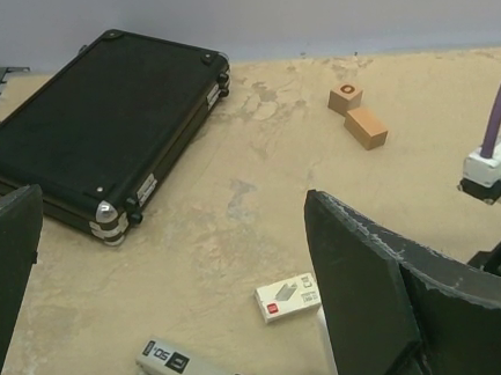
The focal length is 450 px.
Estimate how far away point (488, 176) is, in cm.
29.6
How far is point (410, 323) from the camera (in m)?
0.079
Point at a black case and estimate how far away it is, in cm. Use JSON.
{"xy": [100, 137], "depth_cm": 50.9}
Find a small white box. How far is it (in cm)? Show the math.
Location: (287, 296)
Opposite edges: (282, 280), (293, 312)
Apparent span = √((293 − 282)² + (312 − 280)²) = 34 px
Real span ≈ 2.8 cm
Distance = focal length × real span / apparent span = 450 × 2.8 / 34 = 37.1 cm
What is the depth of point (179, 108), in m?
0.536
